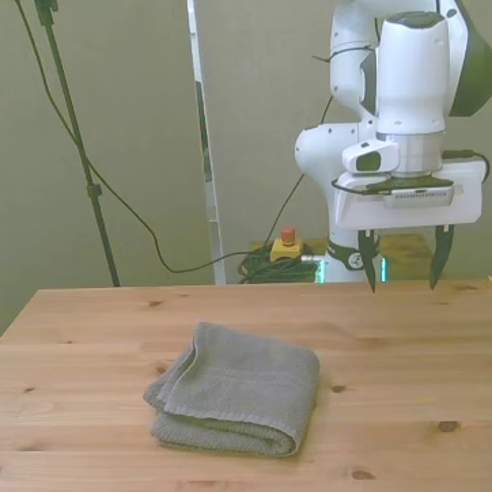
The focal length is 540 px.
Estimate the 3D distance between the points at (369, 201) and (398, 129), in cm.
9.8
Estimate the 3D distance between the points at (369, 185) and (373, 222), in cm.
5.1
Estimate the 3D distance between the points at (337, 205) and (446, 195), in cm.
14.5
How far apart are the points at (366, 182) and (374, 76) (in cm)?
13.3
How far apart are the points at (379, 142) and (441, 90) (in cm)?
9.1
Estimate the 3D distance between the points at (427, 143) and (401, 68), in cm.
9.1
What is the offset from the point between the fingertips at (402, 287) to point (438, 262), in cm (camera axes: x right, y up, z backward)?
4.3, 3.3, 2.9
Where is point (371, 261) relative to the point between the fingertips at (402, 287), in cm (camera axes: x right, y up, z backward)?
-5.2, 3.4, 3.1
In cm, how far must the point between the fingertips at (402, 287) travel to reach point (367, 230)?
11.0
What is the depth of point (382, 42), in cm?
63.8
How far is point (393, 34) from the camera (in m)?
0.619
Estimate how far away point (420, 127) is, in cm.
64.6
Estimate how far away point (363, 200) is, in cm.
71.3
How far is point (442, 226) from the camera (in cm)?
73.6
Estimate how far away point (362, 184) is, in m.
0.694
